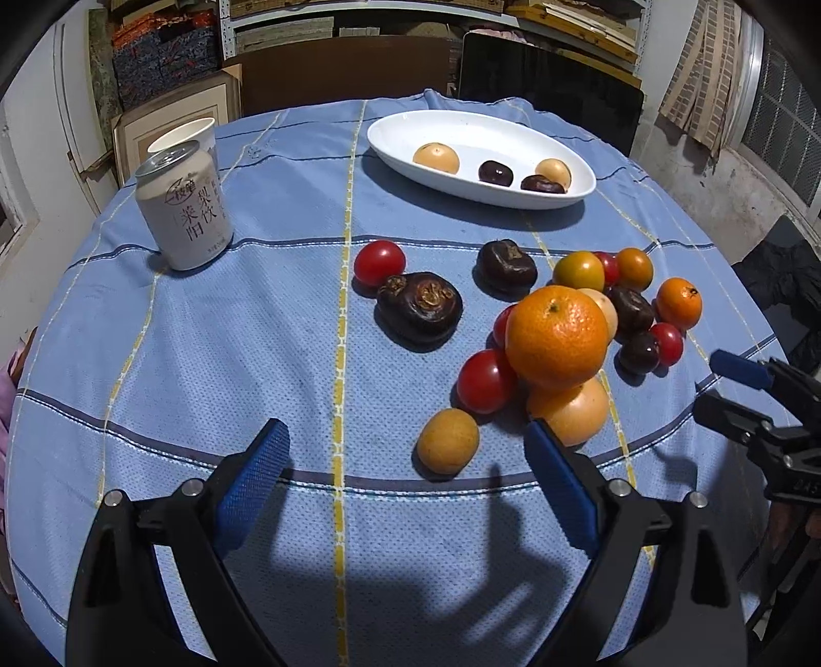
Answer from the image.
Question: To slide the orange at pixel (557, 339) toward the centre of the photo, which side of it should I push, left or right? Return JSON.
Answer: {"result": "right"}

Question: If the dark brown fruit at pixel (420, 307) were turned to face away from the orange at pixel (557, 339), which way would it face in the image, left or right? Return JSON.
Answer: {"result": "left"}

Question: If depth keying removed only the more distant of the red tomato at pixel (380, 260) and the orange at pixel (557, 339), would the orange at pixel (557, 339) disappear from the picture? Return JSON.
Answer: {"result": "no"}

